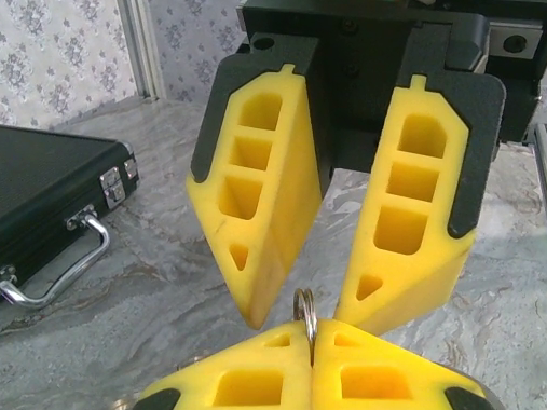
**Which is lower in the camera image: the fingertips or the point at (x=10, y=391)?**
In the camera image, the point at (x=10, y=391) appears lower than the fingertips.

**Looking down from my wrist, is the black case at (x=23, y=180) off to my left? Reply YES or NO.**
YES

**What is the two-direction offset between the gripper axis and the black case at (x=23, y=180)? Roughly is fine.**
Move the gripper 27 cm to the left and 10 cm down.

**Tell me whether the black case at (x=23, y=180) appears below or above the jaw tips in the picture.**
The black case at (x=23, y=180) appears above the jaw tips in the picture.

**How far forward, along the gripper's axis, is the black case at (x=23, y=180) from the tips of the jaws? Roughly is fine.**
Something like 29 cm.

